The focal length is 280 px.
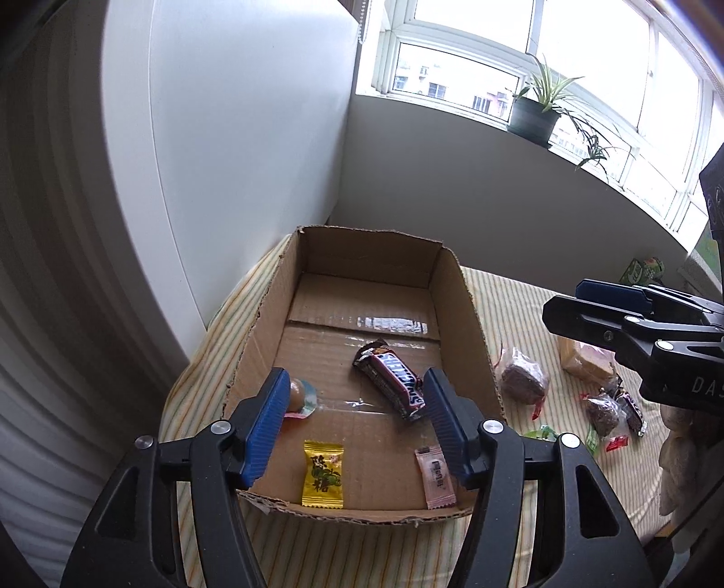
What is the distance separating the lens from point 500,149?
22.58 inches

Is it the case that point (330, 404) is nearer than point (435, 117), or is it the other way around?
point (330, 404)

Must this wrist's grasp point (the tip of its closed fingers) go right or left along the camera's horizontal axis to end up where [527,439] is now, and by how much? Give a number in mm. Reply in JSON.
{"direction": "right", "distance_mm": 54}

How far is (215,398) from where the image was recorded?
0.628ft

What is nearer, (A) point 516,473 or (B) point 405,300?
(A) point 516,473

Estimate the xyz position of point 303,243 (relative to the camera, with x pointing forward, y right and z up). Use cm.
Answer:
(29.0, -5.7, 6.1)

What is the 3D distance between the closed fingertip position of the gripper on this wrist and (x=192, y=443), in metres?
0.08

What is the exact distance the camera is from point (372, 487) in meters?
0.16

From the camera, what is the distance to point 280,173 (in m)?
0.32

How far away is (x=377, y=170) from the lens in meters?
0.68

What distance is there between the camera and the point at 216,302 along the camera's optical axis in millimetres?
241

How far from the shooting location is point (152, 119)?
99 millimetres

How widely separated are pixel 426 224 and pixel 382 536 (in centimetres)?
75.2

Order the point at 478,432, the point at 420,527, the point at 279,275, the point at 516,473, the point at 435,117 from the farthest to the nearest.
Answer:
the point at 435,117
the point at 279,275
the point at 420,527
the point at 478,432
the point at 516,473

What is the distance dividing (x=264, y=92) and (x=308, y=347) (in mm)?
258

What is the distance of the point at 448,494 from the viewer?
154mm

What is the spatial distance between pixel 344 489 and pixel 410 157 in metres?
0.71

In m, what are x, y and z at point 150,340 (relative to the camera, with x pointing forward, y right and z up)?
(0.183, -0.172, -0.033)

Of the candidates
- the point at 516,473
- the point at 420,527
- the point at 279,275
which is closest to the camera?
the point at 516,473

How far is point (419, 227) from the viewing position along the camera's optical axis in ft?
2.54

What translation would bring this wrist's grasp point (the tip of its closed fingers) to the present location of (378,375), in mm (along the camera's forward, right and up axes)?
(85, 17, -25)

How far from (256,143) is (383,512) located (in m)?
0.34

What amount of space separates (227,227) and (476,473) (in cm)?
25.9

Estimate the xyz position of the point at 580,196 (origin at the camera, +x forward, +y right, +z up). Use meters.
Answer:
(0.584, 0.661, 0.307)

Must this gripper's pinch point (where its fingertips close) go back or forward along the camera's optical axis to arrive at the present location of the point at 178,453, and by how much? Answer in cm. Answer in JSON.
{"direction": "back", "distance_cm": 6.9}

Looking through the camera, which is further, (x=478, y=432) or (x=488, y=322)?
(x=488, y=322)

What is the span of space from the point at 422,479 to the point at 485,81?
1.56m
